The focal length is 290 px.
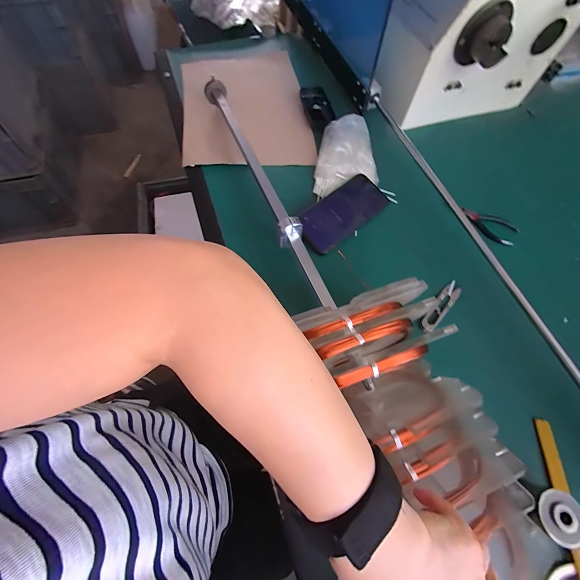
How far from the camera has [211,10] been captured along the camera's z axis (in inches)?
74.95

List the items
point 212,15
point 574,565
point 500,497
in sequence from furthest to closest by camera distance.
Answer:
point 212,15 > point 574,565 > point 500,497

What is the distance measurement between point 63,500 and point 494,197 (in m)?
1.030

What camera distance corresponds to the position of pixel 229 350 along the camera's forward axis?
5.76 inches

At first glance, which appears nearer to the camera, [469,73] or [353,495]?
[353,495]

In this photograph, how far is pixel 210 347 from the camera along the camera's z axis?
14.3 centimetres

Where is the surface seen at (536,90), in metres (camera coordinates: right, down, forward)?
(0.621, -0.503, 0.733)

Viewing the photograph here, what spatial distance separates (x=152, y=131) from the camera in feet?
5.588

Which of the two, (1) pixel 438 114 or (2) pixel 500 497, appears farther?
(1) pixel 438 114

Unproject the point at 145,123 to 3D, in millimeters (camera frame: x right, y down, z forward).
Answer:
(-833, -961, 1675)

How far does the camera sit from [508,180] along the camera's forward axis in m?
0.780

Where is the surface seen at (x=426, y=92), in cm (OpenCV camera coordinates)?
(25.7, -37.0, 54.5)

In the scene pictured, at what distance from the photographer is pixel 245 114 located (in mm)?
615

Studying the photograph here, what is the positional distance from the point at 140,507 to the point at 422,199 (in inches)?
26.94

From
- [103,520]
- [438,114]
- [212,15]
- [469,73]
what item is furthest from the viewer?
[212,15]

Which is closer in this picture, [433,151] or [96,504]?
[96,504]

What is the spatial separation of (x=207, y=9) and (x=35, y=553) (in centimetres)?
270.5

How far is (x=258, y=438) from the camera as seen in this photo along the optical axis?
150 millimetres

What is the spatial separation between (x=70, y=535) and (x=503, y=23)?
0.771 metres

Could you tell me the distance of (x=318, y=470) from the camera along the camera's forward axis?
150 millimetres

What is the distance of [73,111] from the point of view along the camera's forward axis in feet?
4.761

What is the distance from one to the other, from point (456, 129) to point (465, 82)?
34.9 centimetres

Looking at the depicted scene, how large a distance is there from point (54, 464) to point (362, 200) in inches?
19.06
